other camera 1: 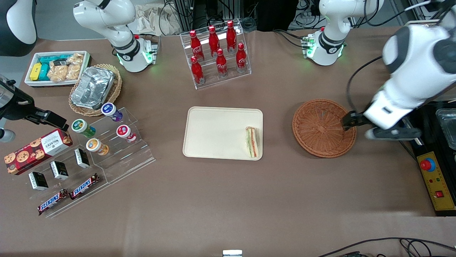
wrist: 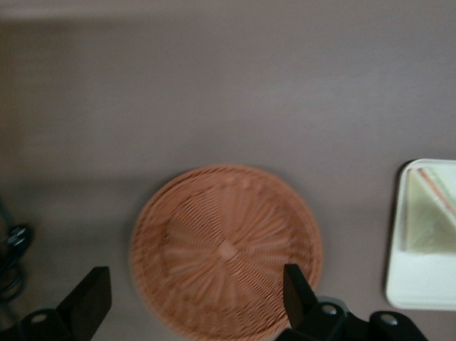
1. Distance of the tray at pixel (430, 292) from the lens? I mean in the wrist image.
approximately 20.3 in
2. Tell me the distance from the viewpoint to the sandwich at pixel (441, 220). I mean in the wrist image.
approximately 19.6 in
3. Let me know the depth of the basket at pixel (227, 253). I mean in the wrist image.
approximately 19.8 in
